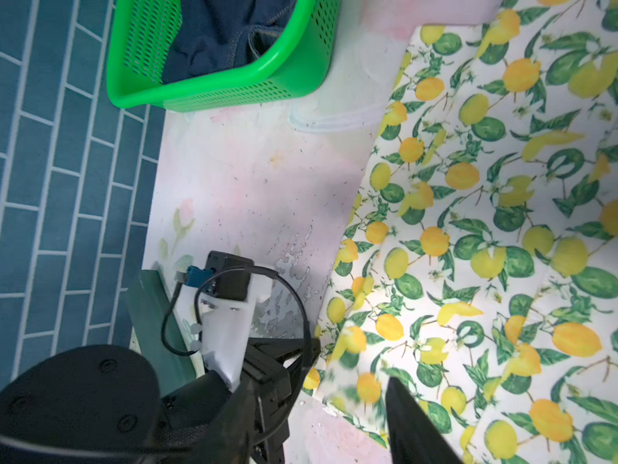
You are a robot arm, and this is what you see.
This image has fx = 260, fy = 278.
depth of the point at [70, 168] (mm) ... 443
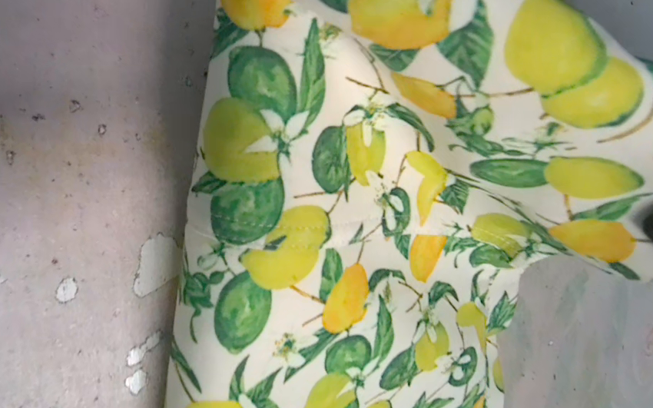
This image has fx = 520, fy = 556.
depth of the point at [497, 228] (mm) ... 218
